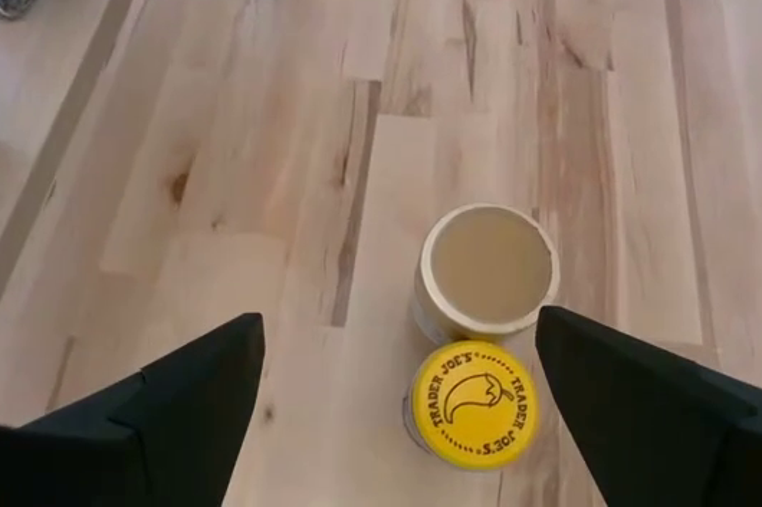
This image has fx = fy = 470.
**Question:** depth of the yellow jar at x=473, y=401
(A) 7.1 centimeters
(B) 17.8 centimeters
(C) 11.2 centimeters
**Answer:** (B)

**Question:** depth of the tan jar at x=485, y=270
(A) 9.2 centimeters
(B) 90.2 centimeters
(C) 19.7 centimeters
(D) 42.2 centimeters
**Answer:** (C)

**Question:** To get the tool pointing straight at the yellow jar at x=473, y=401, which way do I go and by how much?
(A) 3.4 centimeters to the left and 5.9 centimeters up
(B) 3.4 centimeters to the left and 5.9 centimeters down
(C) 3.4 centimeters to the right and 5.9 centimeters down
(D) 3.4 centimeters to the right and 5.9 centimeters up
**Answer:** (C)

**Question:** Is the tan jar at x=485, y=270 within 2 centimeters of the gripper's line of approach?
(A) Yes
(B) No
**Answer:** (B)

